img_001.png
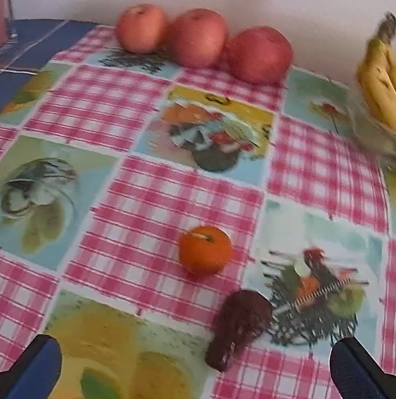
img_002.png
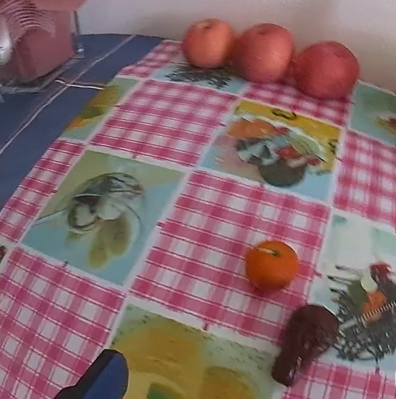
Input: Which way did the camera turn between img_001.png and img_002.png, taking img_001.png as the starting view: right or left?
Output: Left.
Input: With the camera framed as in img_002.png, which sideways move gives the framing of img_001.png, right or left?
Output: Right.
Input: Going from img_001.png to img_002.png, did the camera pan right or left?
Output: Left.
